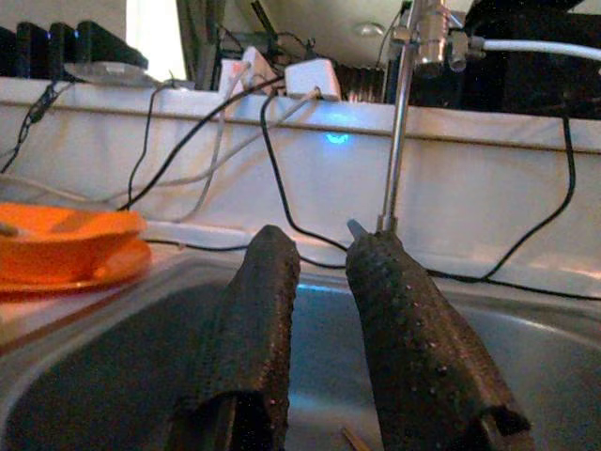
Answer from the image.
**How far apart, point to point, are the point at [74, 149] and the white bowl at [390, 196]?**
No white bowl in view

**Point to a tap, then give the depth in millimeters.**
[399, 122], 461 millimetres

